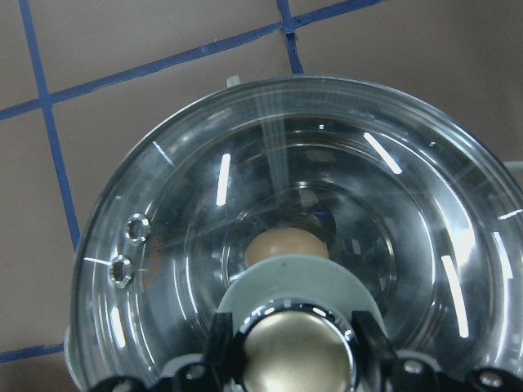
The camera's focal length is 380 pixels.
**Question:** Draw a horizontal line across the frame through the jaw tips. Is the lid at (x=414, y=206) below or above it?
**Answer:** Above

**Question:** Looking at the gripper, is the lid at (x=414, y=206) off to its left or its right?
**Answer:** Right

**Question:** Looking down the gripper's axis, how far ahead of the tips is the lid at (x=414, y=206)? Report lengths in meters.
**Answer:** 0.07 meters

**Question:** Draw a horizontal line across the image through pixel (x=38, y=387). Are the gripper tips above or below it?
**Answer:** Above

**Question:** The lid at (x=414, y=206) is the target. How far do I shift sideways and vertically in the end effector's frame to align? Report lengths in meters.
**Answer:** 0.08 meters right / 0.05 meters up

